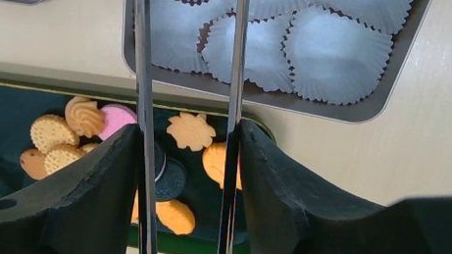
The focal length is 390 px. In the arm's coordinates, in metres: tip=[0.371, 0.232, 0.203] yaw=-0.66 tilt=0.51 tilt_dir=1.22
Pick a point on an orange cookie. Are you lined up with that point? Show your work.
Orange cookie: at (188, 128)
Going straight down, the gripper lands at: (229, 31)
Offset right in the picture ≈ -0.036 m
Offset up in the picture ≈ -0.090 m
Picture right, in the arm's axes = (cos(yaw), sin(yaw)) = (cos(-0.66), sin(-0.66)) = (0.790, -0.613)
Picture up, in the arm's axes = (-sin(yaw), cos(yaw)) = (0.613, 0.790)
Move = offset right * picture right + offset up * picture up = -0.036 * (0.790, -0.613) + (-0.090) * (0.613, 0.790) = (-0.084, -0.049) m
Target = tip + move = (0.371, 0.232) + (-0.084, -0.049) = (0.287, 0.183) m
Distance to move = sqrt((-0.084)^2 + (-0.049)^2) = 0.097 m
Lined up (within 0.02 m)? 0.097 >= 0.02, so no
